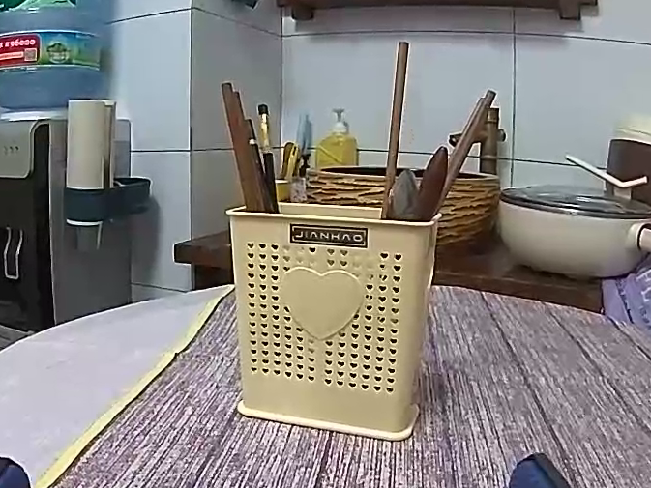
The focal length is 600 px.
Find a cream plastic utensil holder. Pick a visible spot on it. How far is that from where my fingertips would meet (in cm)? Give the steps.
Where the fingertips would meet: pixel (272, 450), depth ≈ 12.9 cm
Cream plastic utensil holder: pixel (329, 280), depth ≈ 39.6 cm
Forward = object depth − fingertip depth = 39.6 − 12.9 = 26.7 cm
Right of the fingertips ≈ 4.0 cm
Down from the fingertips ≈ -4.0 cm
Straight-line distance = √(forward² + right² + down²) = √(26.7² + 4.0² + (-4.0)²) = 27.3 cm
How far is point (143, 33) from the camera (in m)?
1.175
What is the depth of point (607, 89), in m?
1.125
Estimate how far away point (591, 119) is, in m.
1.159
